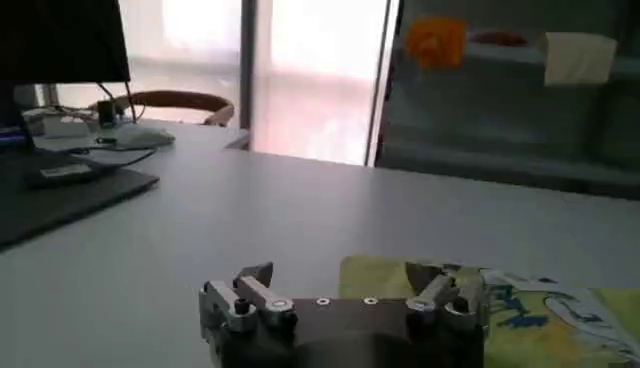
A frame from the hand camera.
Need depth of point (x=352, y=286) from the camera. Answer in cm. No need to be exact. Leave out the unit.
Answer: 29
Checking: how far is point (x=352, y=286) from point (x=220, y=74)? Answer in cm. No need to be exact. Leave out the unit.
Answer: 181
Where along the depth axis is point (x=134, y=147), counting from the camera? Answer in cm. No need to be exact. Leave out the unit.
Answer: 63
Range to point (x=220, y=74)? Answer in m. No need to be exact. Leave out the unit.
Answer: 1.84
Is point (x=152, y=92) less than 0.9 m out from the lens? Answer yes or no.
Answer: No.
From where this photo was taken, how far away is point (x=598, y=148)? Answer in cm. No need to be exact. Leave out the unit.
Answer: 137
